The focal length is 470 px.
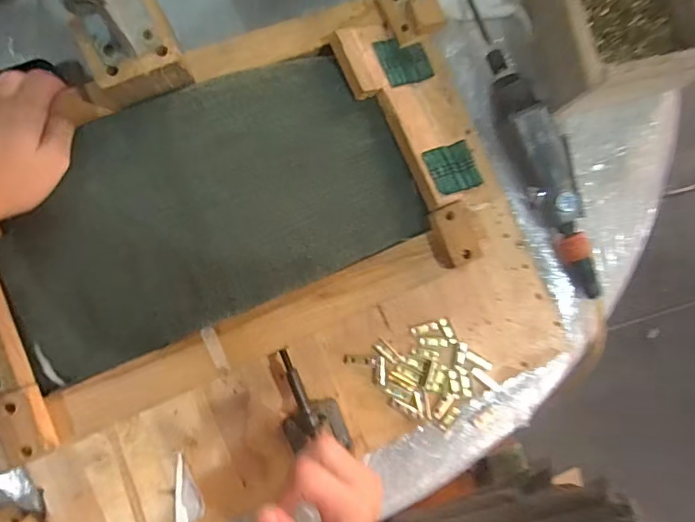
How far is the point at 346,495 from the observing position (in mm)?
332

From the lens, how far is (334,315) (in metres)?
0.459

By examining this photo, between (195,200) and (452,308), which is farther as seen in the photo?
(452,308)

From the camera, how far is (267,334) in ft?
1.474

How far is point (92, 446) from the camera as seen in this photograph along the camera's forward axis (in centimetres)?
45.9

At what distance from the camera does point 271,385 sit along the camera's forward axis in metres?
0.480

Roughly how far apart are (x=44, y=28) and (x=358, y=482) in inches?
20.73

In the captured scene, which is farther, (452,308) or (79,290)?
(452,308)

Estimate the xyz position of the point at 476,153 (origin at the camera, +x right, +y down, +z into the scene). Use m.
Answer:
(0.140, -0.116, 0.509)

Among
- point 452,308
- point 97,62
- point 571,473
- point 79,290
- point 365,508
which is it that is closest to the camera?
point 365,508

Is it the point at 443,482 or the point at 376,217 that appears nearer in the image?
the point at 376,217

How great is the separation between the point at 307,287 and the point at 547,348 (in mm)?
271

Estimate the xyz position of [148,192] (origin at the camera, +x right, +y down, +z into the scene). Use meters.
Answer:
(-0.174, -0.060, 0.426)

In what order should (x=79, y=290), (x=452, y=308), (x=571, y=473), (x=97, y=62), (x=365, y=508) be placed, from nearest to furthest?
(x=365, y=508), (x=97, y=62), (x=79, y=290), (x=452, y=308), (x=571, y=473)

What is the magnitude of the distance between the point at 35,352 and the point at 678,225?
1595 mm

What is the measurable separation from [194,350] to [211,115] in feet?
0.693

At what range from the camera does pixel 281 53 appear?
464mm

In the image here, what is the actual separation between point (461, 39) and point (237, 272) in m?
0.358

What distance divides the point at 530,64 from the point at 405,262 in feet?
0.967

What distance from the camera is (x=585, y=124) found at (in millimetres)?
539

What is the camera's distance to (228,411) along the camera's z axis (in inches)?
18.61

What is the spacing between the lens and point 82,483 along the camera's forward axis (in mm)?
458

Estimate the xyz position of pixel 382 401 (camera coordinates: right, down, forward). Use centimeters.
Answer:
(3.7, 14.4, 48.4)
